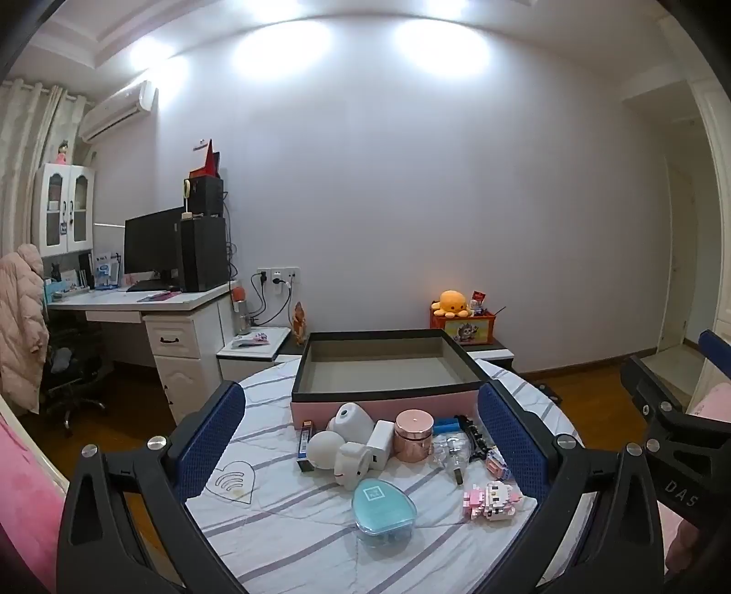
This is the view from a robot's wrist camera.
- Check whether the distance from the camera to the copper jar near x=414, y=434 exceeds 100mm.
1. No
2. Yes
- 2
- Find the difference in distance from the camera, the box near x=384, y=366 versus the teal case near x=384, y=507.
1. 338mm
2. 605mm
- 1
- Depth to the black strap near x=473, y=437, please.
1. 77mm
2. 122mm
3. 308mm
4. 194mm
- 3
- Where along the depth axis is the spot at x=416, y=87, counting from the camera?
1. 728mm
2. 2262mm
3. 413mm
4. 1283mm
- 4
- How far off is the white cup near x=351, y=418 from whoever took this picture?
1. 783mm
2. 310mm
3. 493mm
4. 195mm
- 2
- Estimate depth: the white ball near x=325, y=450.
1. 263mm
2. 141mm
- 1
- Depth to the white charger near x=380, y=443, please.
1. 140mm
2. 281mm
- 2
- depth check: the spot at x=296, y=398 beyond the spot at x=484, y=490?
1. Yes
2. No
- 1
